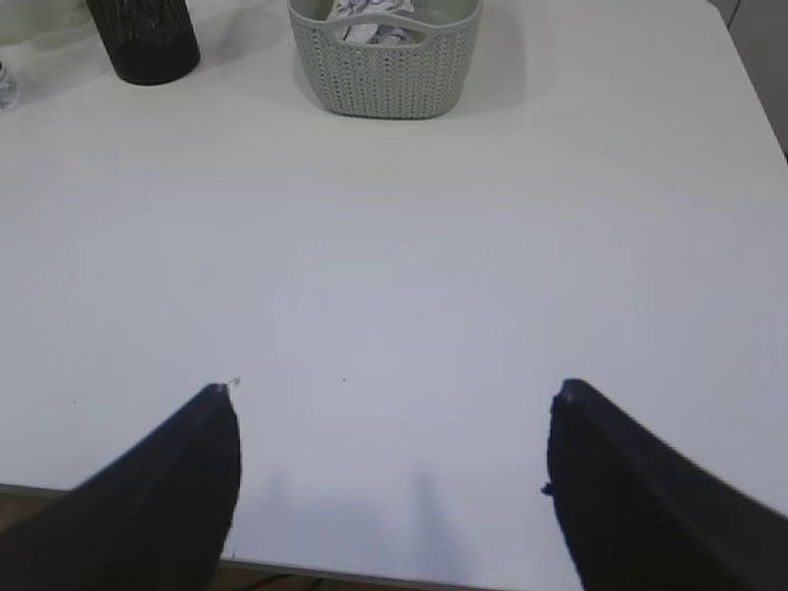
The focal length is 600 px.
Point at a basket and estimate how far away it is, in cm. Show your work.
Position in the image: (383, 56)
Opposite edges: (299, 60), (470, 60)
Apparent size = 470 - 299 = 171 px
Actual size ≈ 13.9 cm
Distance = focal length * actual size / apparent size = 600 * 13.9 / 171 = 48.8 cm
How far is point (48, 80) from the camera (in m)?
0.558
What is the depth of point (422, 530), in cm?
31.3
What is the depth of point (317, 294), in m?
0.405
